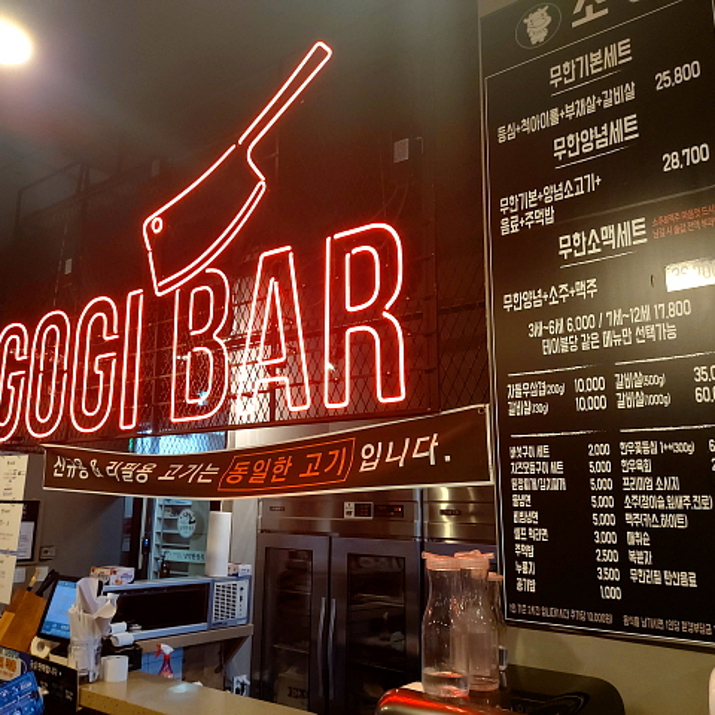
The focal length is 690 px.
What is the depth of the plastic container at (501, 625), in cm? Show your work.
Edge pixels: (494, 571), (501, 671)
Actual size ≈ 22.5 cm
Size in pixels = √((501 - 494)² + (671 - 571)²) = 100 px
Depth = focal length · actual size / size in pixels = 690 · 22.5 / 100 = 155.2 cm
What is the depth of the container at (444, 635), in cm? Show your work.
Edge pixels: (441, 555), (446, 699)
Actual size ≈ 28.3 cm
Size in pixels = √((446 - 441)² + (699 - 555)²) = 144 px
Depth = focal length · actual size / size in pixels = 690 · 28.3 / 144 = 135.6 cm
